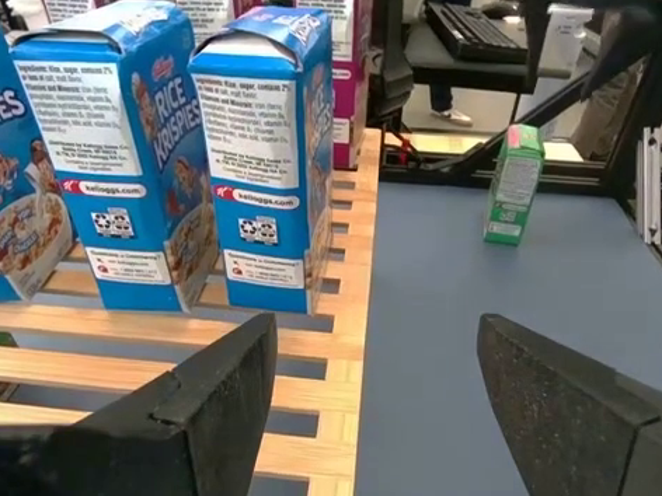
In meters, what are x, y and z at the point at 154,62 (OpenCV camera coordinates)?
(-0.067, -0.071, 0.174)

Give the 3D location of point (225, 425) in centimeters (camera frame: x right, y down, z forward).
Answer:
(-1.7, 2.8, 7.1)

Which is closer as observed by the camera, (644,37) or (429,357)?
(429,357)

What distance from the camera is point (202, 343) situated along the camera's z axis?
0.20 metres

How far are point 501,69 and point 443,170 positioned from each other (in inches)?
16.35

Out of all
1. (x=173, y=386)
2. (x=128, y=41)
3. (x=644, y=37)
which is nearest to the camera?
(x=173, y=386)

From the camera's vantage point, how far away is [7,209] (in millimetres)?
212

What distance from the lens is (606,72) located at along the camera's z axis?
0.54m

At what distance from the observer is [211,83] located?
6.02 inches

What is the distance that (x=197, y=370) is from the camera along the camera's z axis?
7.5 cm

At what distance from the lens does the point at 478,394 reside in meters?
0.38

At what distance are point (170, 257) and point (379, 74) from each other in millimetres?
448

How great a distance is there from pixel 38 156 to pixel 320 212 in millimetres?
150

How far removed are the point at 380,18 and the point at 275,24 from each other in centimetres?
43.0

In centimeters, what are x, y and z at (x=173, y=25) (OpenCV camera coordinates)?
(-6.5, -9.1, 18.8)

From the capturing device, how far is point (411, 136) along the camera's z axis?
0.75 m

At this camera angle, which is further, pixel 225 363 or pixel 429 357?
pixel 429 357

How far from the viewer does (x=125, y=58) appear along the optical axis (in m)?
0.15

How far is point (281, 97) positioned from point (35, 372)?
0.15 m

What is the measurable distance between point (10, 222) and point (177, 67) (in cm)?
10.8

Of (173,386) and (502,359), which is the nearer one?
(173,386)

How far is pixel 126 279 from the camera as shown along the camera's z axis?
20.4 cm

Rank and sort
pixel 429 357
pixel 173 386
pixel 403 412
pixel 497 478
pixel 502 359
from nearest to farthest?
pixel 173 386 → pixel 502 359 → pixel 497 478 → pixel 403 412 → pixel 429 357
